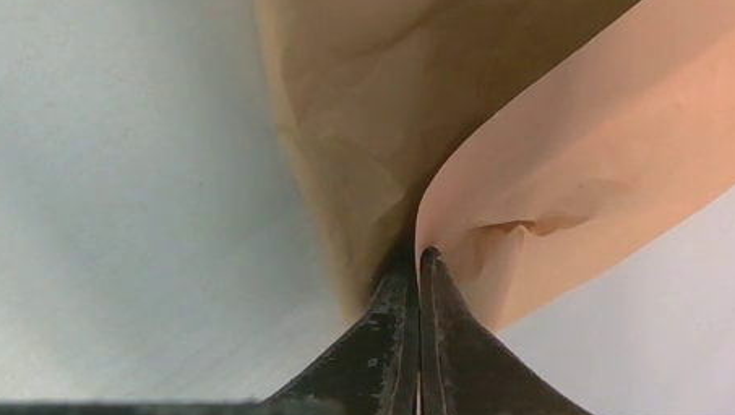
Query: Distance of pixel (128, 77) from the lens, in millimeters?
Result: 101
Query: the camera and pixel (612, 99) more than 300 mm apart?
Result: No
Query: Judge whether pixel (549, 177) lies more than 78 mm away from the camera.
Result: Yes
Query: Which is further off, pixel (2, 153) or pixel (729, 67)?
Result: pixel (729, 67)
